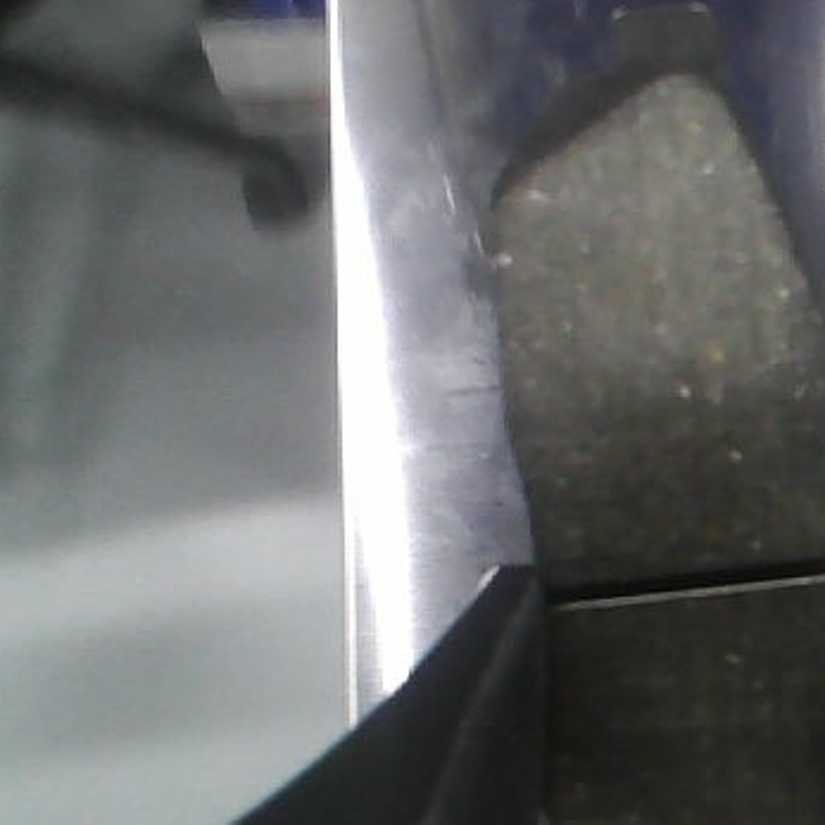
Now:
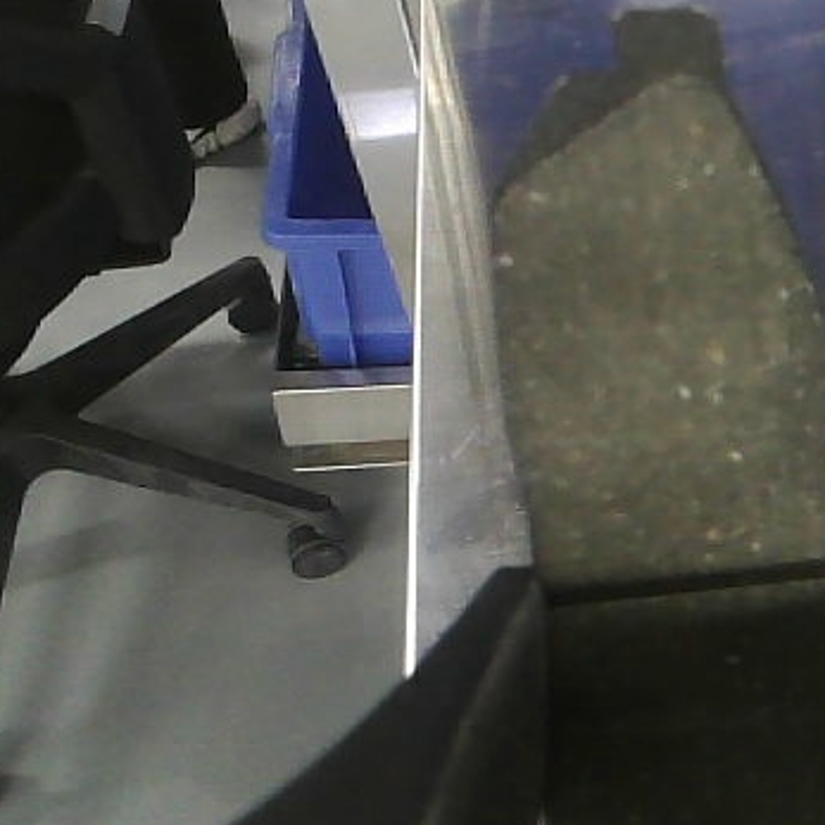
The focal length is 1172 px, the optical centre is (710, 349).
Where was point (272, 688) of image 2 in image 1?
[242, 341]
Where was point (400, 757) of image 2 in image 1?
on the gripper
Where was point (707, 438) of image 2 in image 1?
moved
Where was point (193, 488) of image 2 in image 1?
[131, 133]
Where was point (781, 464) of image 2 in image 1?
moved
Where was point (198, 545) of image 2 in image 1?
[146, 191]
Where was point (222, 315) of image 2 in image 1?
out of view
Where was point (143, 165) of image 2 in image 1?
out of view
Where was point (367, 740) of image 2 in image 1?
on the gripper
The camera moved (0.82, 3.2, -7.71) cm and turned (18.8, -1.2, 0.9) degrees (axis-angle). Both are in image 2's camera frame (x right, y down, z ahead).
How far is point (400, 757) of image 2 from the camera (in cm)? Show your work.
In image 1: it moves with the camera, so can't triangulate
Depth by eye ≈ 8.3 cm
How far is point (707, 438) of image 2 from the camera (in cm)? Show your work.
In image 1: it moved, so can't triangulate
Depth by eye ≈ 11.2 cm
